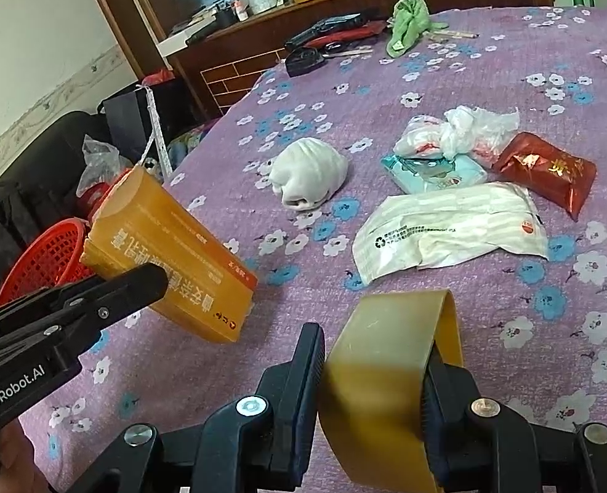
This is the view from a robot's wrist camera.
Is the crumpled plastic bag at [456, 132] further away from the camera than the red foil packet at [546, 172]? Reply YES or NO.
YES
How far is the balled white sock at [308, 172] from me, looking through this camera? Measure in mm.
288 millimetres
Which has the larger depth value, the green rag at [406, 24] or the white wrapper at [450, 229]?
the green rag
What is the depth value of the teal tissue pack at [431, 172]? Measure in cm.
25.9 centimetres
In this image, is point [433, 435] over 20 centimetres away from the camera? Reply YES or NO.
NO
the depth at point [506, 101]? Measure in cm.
32.5 centimetres
